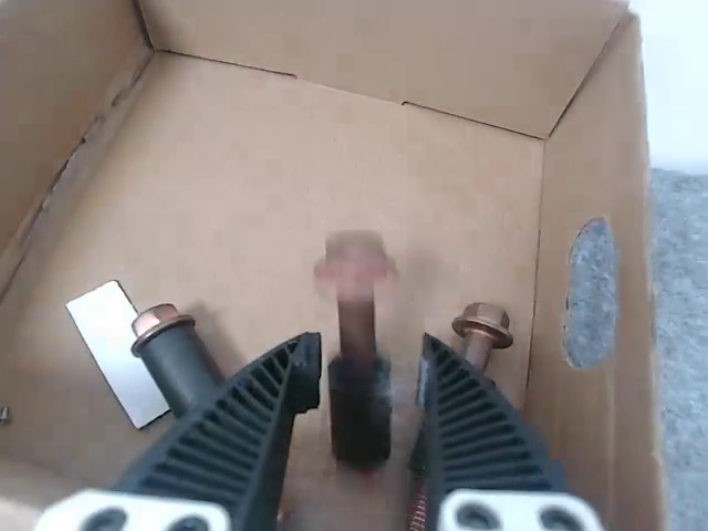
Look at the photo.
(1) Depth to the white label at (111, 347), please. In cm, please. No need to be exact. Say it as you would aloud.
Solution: seventeen centimetres
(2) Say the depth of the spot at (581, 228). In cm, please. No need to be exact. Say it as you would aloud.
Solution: seventeen centimetres
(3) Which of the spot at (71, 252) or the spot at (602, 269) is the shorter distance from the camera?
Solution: the spot at (602, 269)
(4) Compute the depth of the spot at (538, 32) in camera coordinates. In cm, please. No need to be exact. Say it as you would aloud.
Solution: nineteen centimetres
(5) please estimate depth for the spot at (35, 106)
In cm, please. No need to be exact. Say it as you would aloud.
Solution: seventeen centimetres
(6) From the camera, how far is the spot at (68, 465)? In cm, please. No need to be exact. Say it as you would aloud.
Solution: fifteen centimetres
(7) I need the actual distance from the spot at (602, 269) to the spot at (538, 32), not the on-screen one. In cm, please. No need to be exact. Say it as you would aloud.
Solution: ten centimetres
